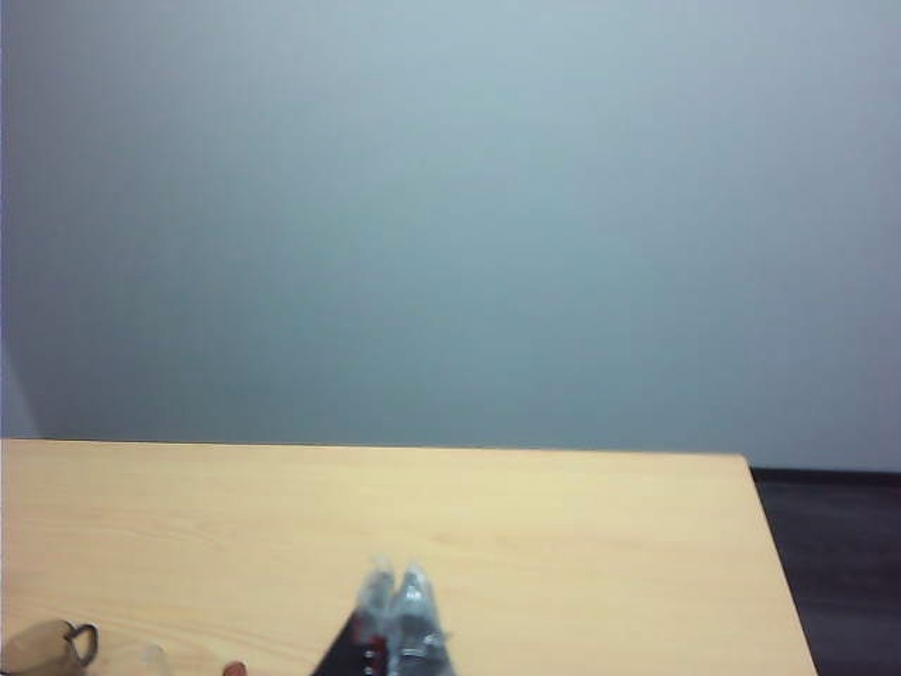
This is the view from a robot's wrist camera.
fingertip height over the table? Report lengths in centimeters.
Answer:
around 39.0 centimetres
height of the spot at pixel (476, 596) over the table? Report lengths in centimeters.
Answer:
around 0.0 centimetres
